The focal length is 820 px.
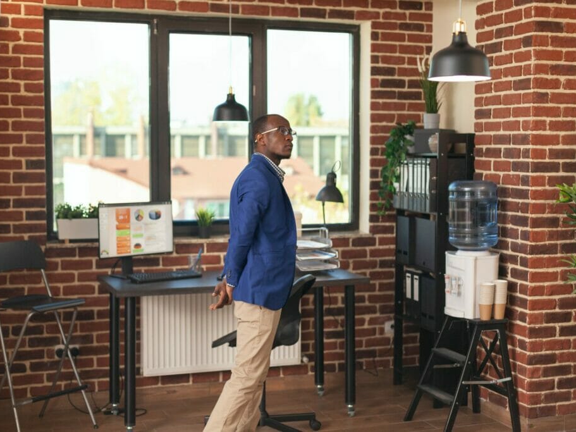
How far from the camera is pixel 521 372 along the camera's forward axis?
4.75 metres

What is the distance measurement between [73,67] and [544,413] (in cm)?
365

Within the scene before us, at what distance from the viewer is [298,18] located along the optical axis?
560 centimetres

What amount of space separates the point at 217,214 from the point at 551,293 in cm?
231

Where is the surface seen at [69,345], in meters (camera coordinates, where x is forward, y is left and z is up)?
(5.30, 1.42, -0.84)

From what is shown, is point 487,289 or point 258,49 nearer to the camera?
point 487,289

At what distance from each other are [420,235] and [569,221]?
1.02m

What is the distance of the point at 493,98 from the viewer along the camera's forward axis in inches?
195

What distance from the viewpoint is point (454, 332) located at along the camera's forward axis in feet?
17.0

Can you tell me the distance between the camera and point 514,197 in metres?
4.76

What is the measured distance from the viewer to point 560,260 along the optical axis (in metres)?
4.71

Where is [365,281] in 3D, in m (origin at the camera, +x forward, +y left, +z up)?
(4.95, -0.47, -0.40)

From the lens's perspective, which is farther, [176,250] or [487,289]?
[176,250]

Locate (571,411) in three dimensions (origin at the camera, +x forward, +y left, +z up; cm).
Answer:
(484, -168, -116)

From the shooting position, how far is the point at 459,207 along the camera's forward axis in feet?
16.3

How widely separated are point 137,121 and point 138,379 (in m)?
1.73

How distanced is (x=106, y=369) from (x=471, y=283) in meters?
2.43

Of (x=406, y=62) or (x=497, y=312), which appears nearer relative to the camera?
(x=497, y=312)

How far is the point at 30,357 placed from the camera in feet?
17.1

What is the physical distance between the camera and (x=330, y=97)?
5.92 metres

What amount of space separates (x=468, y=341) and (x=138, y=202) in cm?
219
